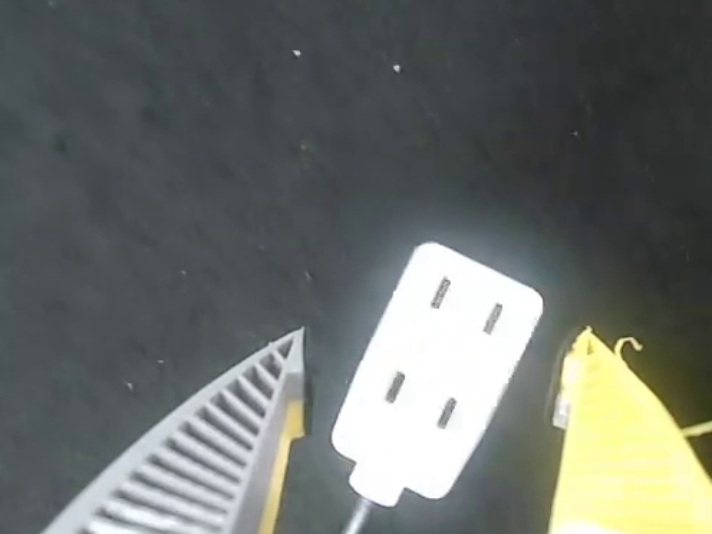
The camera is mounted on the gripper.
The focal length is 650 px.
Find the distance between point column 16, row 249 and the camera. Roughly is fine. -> Around 17 centimeters.
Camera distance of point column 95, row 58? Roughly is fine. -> Approximately 17 centimeters.
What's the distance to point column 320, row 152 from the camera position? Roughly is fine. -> Around 17 centimeters.
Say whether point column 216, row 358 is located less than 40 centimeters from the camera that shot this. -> yes
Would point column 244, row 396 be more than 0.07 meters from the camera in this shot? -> yes
